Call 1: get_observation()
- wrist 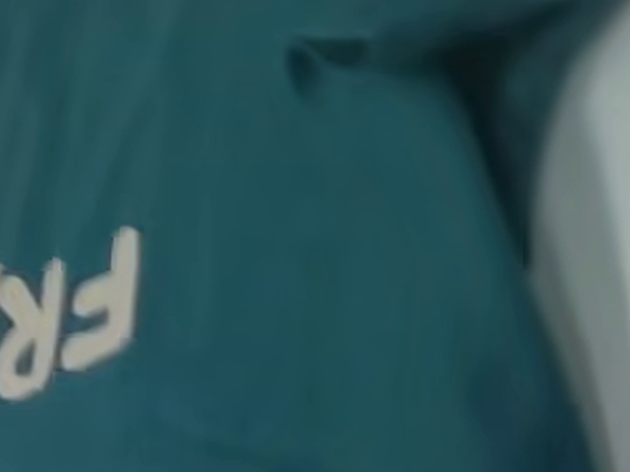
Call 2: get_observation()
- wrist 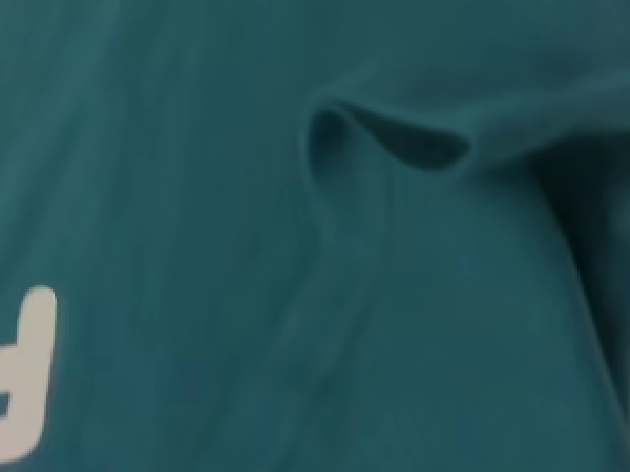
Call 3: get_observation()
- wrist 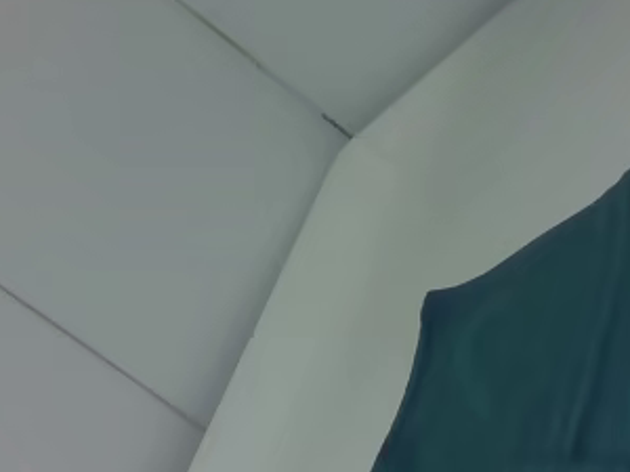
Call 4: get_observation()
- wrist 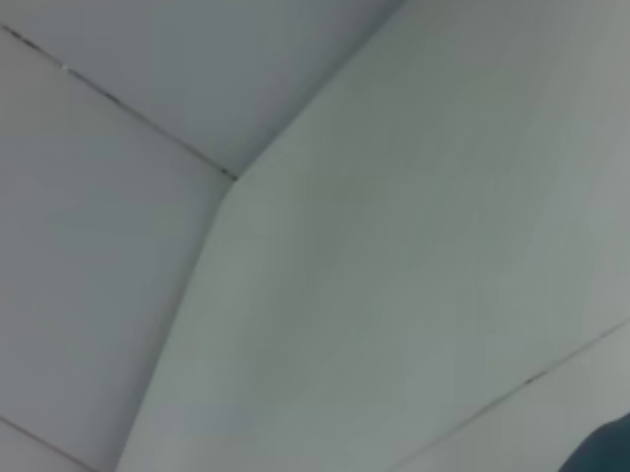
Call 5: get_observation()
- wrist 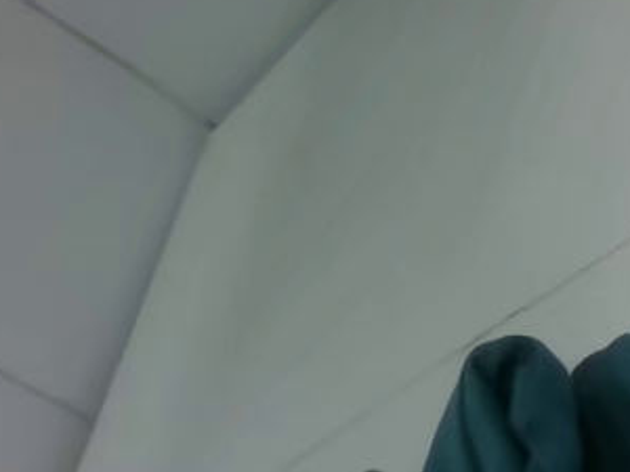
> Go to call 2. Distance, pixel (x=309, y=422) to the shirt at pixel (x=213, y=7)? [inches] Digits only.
5.0
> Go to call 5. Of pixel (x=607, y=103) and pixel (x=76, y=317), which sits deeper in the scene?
pixel (x=76, y=317)
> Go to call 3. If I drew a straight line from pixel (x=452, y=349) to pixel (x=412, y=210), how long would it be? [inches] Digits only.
9.9
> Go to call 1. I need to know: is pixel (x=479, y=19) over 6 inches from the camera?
yes
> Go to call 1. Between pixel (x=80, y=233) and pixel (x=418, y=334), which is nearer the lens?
pixel (x=418, y=334)
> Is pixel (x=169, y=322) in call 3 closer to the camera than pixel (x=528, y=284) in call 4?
no
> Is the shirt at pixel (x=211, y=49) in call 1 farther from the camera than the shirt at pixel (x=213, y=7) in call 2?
yes
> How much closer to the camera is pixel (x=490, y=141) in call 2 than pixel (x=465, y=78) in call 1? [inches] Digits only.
4.9
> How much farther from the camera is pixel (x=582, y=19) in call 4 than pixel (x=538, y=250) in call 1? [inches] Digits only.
16.8
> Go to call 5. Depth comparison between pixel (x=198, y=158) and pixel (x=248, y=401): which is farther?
pixel (x=198, y=158)
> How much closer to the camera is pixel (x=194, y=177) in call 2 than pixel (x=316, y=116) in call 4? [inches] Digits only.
33.6
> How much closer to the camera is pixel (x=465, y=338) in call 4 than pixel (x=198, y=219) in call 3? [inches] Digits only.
21.0
